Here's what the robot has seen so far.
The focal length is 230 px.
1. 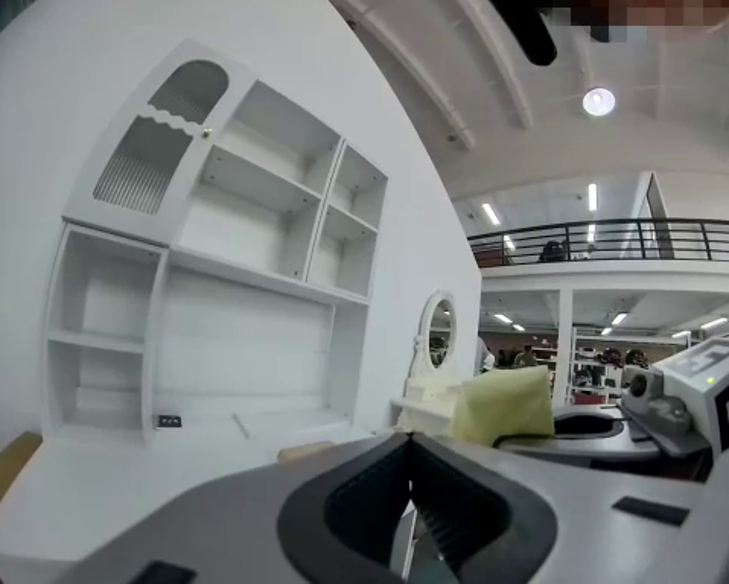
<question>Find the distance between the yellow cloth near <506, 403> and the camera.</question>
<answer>around 0.11 meters</answer>
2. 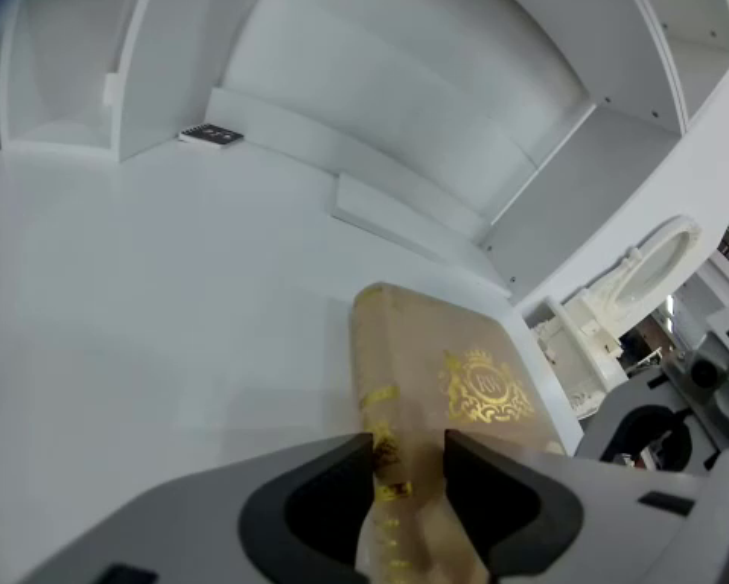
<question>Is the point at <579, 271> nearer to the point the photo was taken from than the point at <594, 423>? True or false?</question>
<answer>false</answer>
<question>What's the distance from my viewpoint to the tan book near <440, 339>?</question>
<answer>around 0.16 meters</answer>
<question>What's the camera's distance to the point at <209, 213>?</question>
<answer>around 0.21 meters</answer>
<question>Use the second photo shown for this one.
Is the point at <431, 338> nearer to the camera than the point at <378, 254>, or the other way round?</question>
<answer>the point at <431, 338></answer>
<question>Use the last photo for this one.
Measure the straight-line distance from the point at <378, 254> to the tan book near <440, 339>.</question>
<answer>around 0.17 meters</answer>
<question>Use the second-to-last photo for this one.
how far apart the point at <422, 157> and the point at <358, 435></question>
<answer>around 2.10 meters</answer>
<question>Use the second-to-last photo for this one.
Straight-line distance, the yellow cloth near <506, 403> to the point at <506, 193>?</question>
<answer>around 5.92 meters</answer>
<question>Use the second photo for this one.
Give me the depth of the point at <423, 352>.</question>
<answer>around 0.14 meters</answer>
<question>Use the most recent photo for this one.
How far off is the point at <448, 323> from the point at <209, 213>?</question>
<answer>around 0.25 meters</answer>
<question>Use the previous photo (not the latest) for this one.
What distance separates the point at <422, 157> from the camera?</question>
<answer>around 1.85 meters</answer>
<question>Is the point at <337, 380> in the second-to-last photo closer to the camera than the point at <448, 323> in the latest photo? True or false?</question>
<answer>false</answer>
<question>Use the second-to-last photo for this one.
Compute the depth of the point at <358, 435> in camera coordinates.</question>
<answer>around 0.76 meters</answer>
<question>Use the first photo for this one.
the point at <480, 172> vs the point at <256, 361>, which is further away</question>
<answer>the point at <480, 172></answer>
